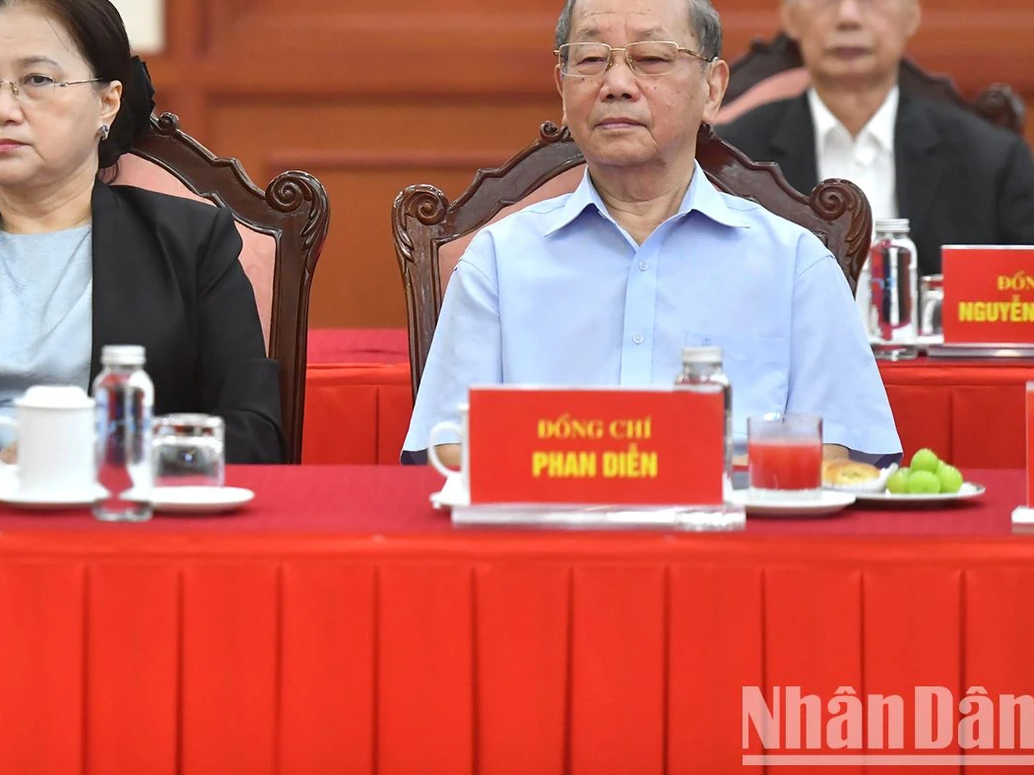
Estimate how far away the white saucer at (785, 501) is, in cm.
697.9
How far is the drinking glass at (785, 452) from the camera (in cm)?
701.4
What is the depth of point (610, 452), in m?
6.952
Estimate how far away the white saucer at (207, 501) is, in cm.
703.4
